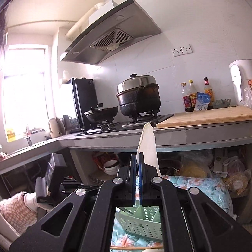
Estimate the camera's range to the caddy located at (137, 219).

It's 8.9 in away.

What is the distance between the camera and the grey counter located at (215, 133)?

13.2 in or so.

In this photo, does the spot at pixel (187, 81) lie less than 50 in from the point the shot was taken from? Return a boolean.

true

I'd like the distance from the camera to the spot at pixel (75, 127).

Estimated at 52.7 in.

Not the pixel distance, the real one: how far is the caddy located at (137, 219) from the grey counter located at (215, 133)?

~14.6 in

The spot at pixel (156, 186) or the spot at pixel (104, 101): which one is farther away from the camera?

I'd go with the spot at pixel (104, 101).

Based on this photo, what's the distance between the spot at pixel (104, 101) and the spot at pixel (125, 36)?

Somewhere around 30.6 in.

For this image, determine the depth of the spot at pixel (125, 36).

Approximately 34.2 in.

